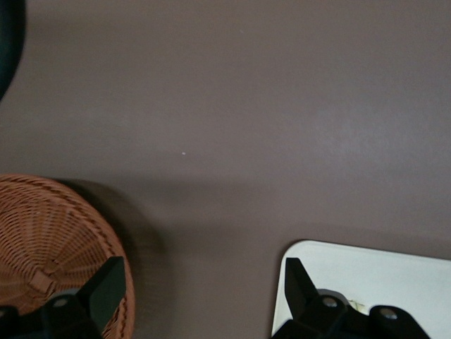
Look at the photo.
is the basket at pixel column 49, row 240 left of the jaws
Yes.
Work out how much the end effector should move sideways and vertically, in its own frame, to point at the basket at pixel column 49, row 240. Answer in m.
0.222 to the left / 0.068 down
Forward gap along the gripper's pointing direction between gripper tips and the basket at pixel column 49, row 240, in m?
0.189
